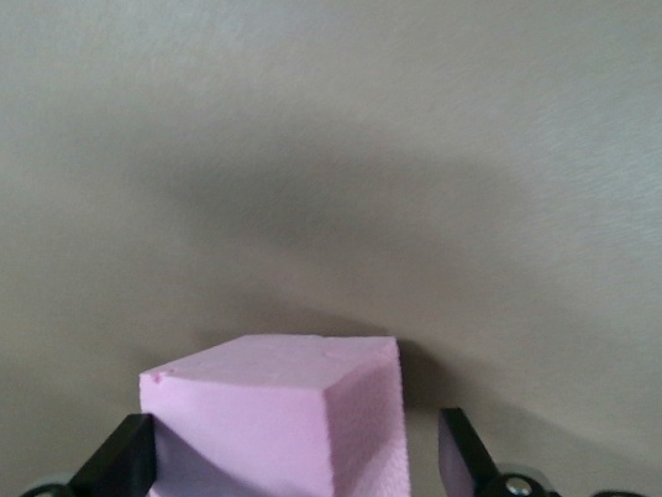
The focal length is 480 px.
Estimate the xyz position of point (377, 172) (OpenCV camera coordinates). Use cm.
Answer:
(1.7, -2.7, 17.1)

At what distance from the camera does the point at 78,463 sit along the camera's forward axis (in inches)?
9.07

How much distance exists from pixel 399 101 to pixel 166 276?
0.118 m

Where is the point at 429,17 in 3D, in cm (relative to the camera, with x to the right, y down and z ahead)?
(3.3, -7.7, 15.8)

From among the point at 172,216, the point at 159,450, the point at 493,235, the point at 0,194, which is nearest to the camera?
the point at 159,450

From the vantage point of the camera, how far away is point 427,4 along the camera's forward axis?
0.158 metres

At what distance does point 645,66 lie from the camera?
14.4 centimetres

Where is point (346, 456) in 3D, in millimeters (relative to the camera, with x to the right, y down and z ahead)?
(4, 55, 126)

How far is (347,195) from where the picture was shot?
175mm

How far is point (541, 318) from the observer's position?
0.534 feet

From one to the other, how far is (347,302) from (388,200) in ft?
0.135

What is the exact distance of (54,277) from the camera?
8.58 inches

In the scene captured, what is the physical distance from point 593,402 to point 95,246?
0.205m

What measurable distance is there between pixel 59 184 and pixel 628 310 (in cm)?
22.9

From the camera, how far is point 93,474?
114 millimetres

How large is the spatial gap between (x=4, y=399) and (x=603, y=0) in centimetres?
30.4

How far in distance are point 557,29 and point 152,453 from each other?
18.2 centimetres

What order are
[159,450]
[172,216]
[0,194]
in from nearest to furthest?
[159,450], [172,216], [0,194]

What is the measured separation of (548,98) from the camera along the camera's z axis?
0.152 m

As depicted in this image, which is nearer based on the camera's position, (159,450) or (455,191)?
(159,450)

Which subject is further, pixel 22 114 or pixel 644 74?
pixel 22 114

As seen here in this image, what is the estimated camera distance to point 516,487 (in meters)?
0.104

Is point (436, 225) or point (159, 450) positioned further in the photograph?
point (436, 225)
